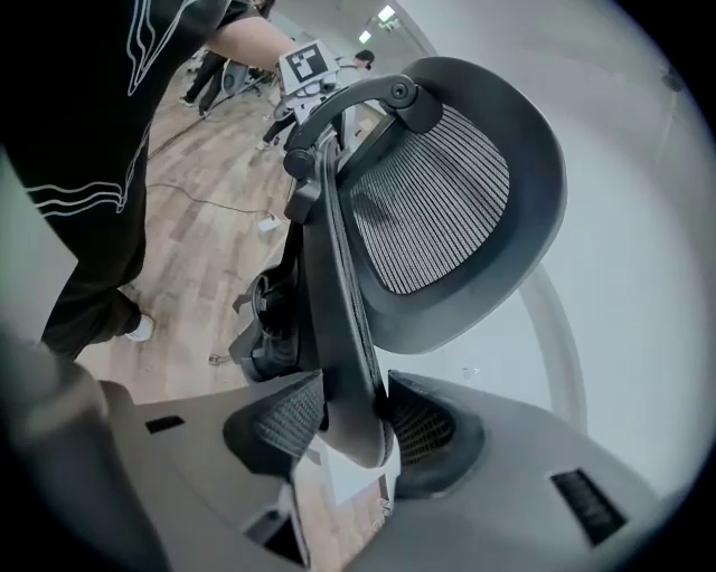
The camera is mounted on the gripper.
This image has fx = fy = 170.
Query: From where this photo was taken, how far away is the point at x=231, y=335?
A) 65.9 in B) 30.1 in
Result: B
Query: depth from camera for the point at x=496, y=353
A) 47.8 in B) 30.0 in C) 18.8 in D) 76.3 in
Result: B
Query: From the viewpoint of this shot, is the point at x=224, y=173 under 90 in away?
A) Yes B) No
Result: A
Query: Looking at this photo, is the point at x=487, y=359 farther from the camera than the point at x=227, y=165?
A) Yes B) No
Result: B
Query: Guess how far the point at x=215, y=205 is from the lens.
A) 107.9 in B) 35.2 in C) 51.1 in D) 74.3 in
Result: B
Query: Give the depth of the point at x=217, y=298 relative to the camera.
A) 13.7 in B) 6.2 in C) 2.8 in D) 30.1 in
Result: D
Query: Estimate, in the real 3D scene, the distance from the point at x=217, y=298 to the point at x=487, y=359.
A) 60.9 in B) 113.7 in C) 212.2 in D) 32.6 in
Result: A
